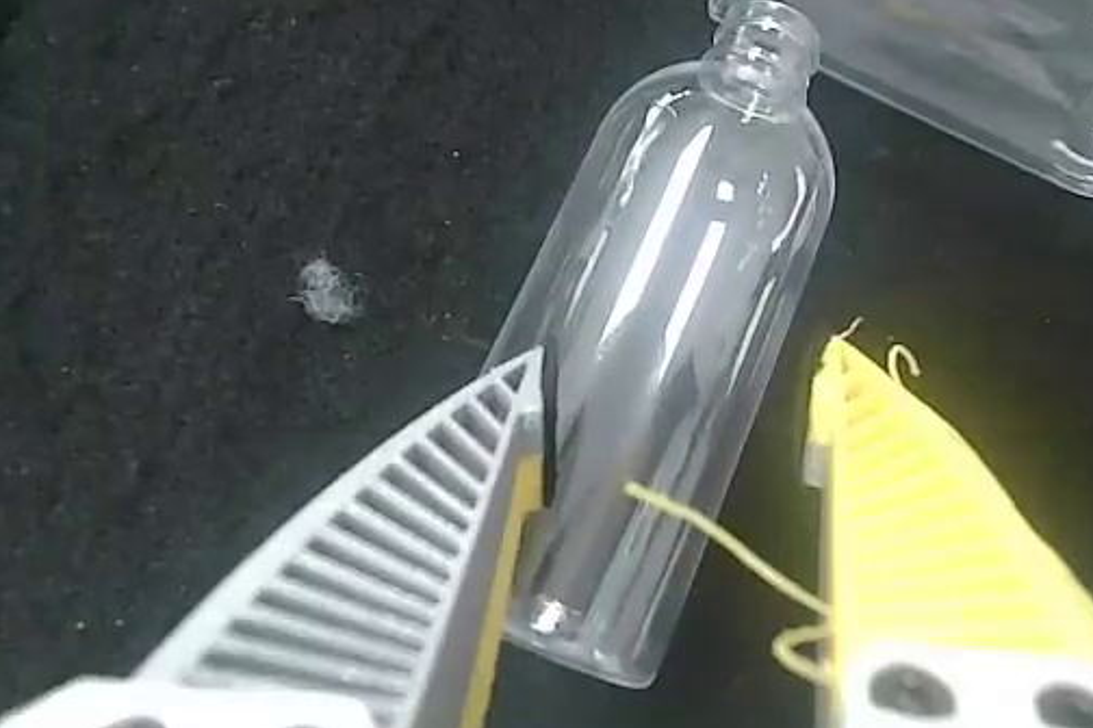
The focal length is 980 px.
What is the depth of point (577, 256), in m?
0.157
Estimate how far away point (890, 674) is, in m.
0.081
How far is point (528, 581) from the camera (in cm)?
13.7
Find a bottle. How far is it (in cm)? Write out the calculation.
Pixel: (658, 297)
Endpoints: (525, 645), (766, 1)
Size in the image = √((766 - 525)² + (645 - 1)²) = 688 px
Actual size ≈ 10.9 cm
Distance from the camera = focal length × actual size / size in the image = 980 × 10.9 / 688 = 15.5 cm
